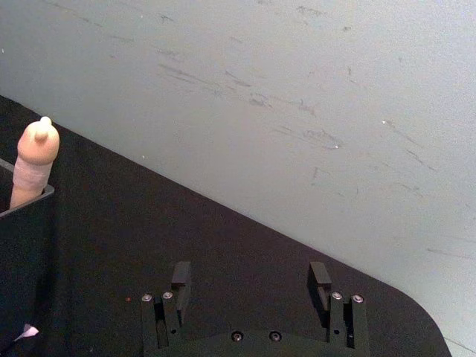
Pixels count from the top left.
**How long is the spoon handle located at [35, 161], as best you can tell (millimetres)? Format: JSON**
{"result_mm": 46}

